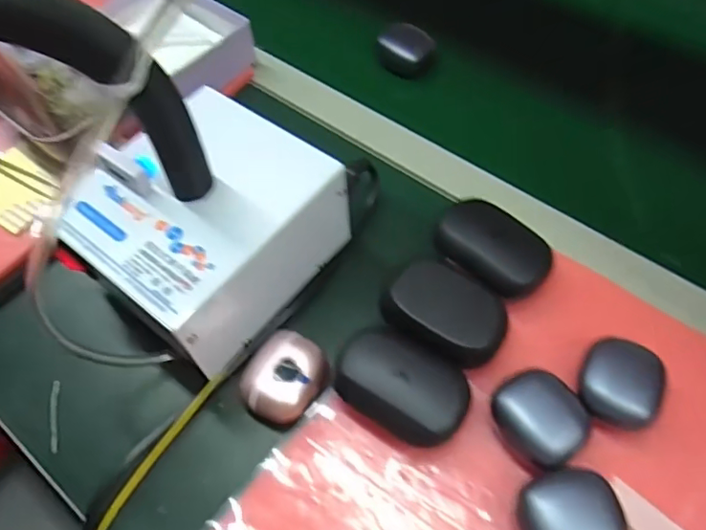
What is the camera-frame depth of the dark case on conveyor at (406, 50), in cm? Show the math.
Opposite edges: (377, 50), (435, 50)
Real size across the line of sight: about 5.9 cm
Apparent size = 435 - 377 = 58 px
Focal length: about 560 px
Distance from the camera = focal length * real size / apparent size = 560 * 5.9 / 58 = 57.0 cm
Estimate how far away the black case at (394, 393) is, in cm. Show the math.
Opposite edges: (340, 352), (461, 422)
Real size across the line of sight: about 9.0 cm
Apparent size = sqrt((461 - 340)^2 + (422 - 352)^2) = 140 px
Distance from the camera = focal length * real size / apparent size = 560 * 9.0 / 140 = 36.0 cm
